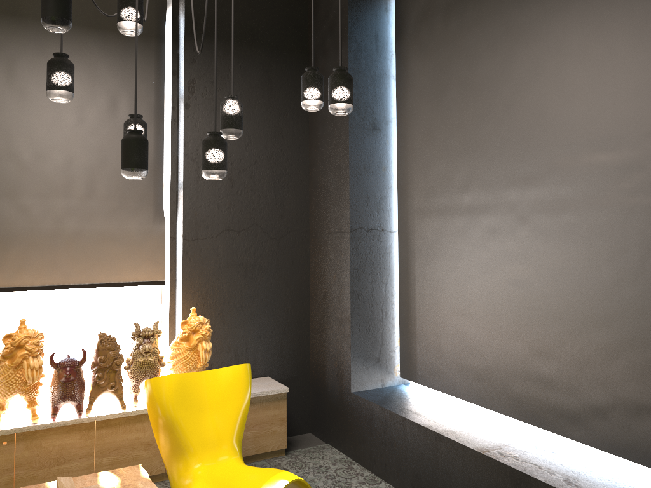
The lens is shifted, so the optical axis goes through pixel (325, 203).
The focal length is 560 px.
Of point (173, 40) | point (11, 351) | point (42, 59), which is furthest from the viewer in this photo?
point (173, 40)

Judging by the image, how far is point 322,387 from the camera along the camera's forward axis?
15.2 ft

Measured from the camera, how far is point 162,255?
14.8 feet

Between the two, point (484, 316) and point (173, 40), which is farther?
point (173, 40)

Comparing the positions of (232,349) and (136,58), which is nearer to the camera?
(136,58)

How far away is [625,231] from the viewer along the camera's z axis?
9.19 ft

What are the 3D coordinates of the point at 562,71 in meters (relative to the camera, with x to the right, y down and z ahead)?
(1.33, -0.74, 3.15)

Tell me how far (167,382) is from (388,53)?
9.83ft

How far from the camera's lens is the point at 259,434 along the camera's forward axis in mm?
4181

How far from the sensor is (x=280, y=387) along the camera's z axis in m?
4.27

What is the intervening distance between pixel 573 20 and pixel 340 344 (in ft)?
9.12

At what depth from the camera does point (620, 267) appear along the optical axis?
282 centimetres

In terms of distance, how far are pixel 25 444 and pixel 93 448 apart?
1.32 feet

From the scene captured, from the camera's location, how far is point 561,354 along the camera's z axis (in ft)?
10.2

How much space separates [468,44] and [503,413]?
95.0 inches

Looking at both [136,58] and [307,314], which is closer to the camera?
[136,58]

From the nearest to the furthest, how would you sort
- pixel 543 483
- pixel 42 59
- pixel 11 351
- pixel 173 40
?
pixel 543 483 < pixel 11 351 < pixel 42 59 < pixel 173 40

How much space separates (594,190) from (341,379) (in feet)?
7.88

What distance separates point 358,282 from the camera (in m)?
4.33

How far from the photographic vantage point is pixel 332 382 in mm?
4491

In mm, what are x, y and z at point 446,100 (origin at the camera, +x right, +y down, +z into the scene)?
(864, -736, 4010)

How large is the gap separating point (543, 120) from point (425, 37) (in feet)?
4.41

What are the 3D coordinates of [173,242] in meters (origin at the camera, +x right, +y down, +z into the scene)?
(-1.23, 0.32, 4.56)
